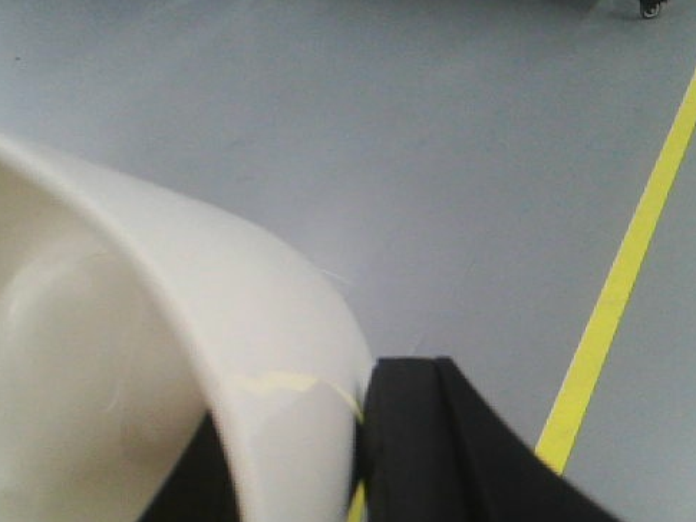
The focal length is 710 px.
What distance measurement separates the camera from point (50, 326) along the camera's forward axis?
0.526ft

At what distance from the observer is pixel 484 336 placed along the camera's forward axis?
1416 mm

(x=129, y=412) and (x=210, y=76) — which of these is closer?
(x=129, y=412)

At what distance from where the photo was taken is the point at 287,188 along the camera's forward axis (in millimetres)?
1772

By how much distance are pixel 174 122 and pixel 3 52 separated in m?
0.83

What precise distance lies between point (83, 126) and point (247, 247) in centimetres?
207.1

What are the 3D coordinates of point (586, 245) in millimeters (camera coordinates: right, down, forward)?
(527, -35, 1583)

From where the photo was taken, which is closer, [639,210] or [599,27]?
[639,210]

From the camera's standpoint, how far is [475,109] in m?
1.99

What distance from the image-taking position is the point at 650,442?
1.24 metres

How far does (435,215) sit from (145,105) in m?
0.98

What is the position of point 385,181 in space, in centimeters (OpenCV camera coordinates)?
(9.4, -20.2, 177.7)

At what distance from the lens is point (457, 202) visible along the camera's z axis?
1.70 meters

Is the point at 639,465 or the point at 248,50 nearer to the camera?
the point at 639,465

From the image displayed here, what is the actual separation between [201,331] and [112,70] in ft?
7.73

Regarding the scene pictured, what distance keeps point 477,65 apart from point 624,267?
2.962 ft

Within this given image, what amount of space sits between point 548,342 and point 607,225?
1.261ft

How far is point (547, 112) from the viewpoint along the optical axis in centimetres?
195.8

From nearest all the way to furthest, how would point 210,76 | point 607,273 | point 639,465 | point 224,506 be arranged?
point 224,506
point 639,465
point 607,273
point 210,76

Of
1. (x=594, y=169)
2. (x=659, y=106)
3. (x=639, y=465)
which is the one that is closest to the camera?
(x=639, y=465)

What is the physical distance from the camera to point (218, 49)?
2316 millimetres

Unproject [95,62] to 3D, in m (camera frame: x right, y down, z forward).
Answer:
(-0.833, -0.657, 2.296)

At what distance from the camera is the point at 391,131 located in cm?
193.2
